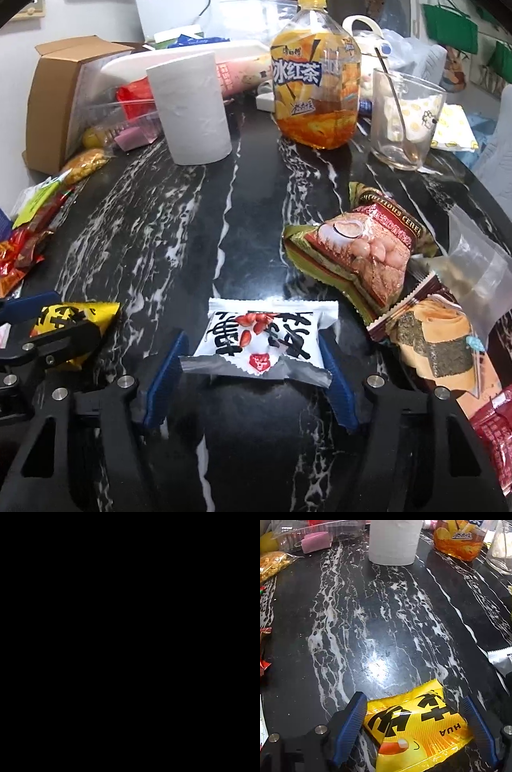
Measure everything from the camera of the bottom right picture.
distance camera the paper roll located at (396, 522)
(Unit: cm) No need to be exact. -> 18 cm
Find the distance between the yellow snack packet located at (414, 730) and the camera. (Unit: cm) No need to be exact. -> 9 cm
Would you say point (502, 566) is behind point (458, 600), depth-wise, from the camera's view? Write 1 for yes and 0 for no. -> 1
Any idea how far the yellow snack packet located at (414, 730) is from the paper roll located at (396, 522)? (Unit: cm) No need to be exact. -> 23 cm
